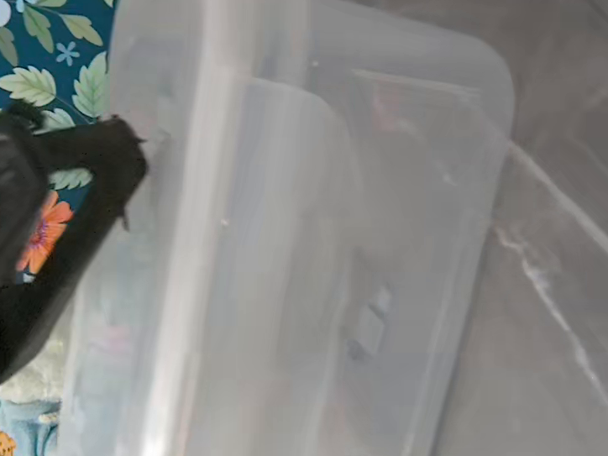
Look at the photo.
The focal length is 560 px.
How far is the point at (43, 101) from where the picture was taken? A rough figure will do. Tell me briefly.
Close to 66 centimetres.
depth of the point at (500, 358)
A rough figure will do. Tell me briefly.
Estimated at 14 centimetres.
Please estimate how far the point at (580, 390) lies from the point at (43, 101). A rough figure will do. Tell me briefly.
Around 69 centimetres.
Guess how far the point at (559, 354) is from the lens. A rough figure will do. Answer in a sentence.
The depth is 13 centimetres.
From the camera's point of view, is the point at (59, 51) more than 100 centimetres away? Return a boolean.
false
